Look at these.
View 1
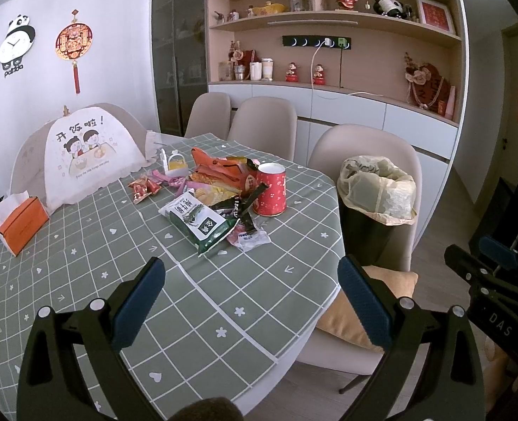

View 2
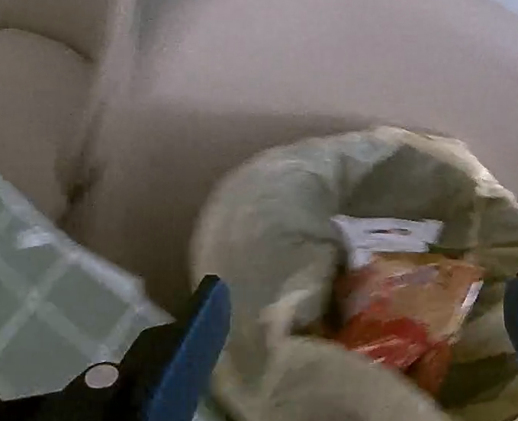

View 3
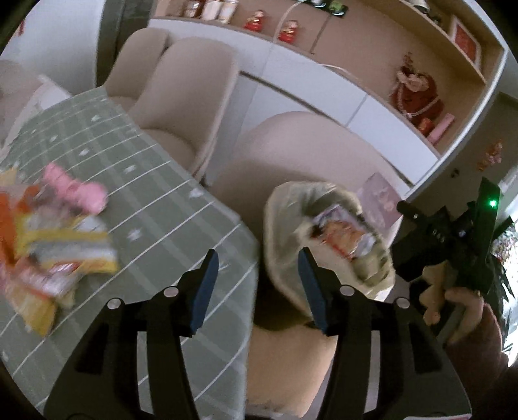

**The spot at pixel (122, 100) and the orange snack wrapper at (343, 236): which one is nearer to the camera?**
The orange snack wrapper at (343, 236).

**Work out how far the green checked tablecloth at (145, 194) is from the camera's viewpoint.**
Roughly 9.0 inches.

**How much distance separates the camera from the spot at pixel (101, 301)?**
Roughly 5.3 inches.

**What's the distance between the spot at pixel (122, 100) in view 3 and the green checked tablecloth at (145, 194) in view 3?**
Roughly 41.8 inches.

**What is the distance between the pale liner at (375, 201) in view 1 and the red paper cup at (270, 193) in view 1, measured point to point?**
Roughly 10.1 inches.

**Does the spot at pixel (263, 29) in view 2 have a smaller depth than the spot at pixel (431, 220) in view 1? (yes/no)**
Yes.

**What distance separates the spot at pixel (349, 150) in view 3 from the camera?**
Roughly 12.9 inches.

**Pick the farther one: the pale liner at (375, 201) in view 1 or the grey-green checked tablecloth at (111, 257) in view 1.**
The pale liner.

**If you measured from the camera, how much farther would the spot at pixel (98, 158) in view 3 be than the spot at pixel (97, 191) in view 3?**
Roughly 2.3 inches.

